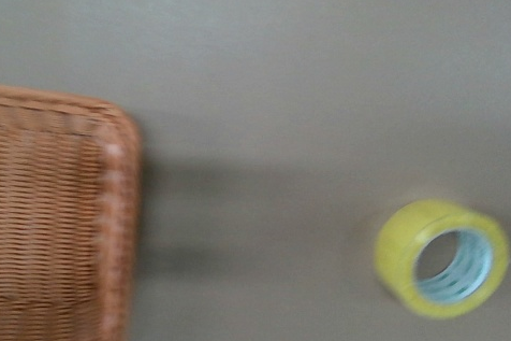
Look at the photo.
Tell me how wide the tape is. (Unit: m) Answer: Close to 0.120 metres.
